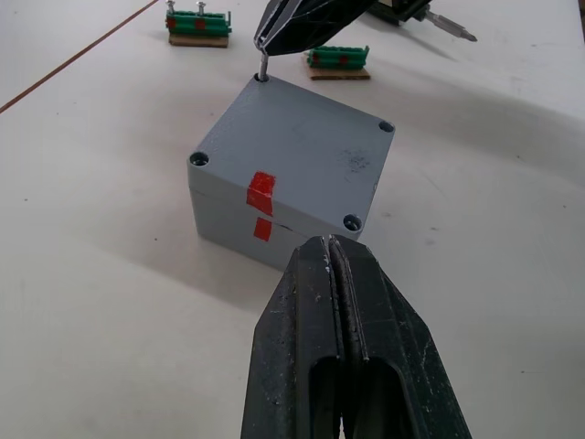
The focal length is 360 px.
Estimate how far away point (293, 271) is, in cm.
7.8
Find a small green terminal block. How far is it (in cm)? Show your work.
Position in the image: (340, 58)
Edges: (307, 58), (366, 58)
Size in pixels = 366 - 307 = 59 px
Real size ≈ 4.8 cm
Distance = focal length * real size / size in pixels = 360 * 4.8 / 59 = 29.3 cm
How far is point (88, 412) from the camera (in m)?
0.14
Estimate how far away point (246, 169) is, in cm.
14.7
